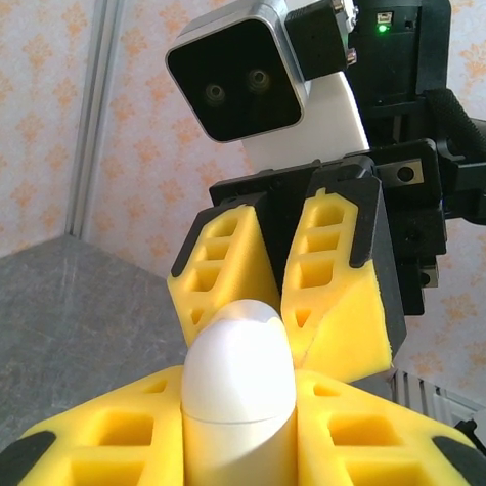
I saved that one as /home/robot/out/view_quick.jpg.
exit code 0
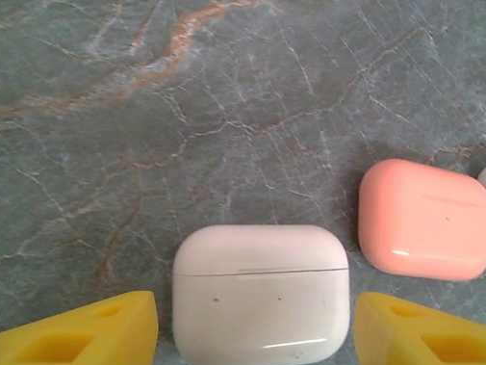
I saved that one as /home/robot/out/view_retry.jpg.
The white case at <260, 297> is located 0.020 m from the end effector's fingertips.
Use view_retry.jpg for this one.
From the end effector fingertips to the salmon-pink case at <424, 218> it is 0.082 m.
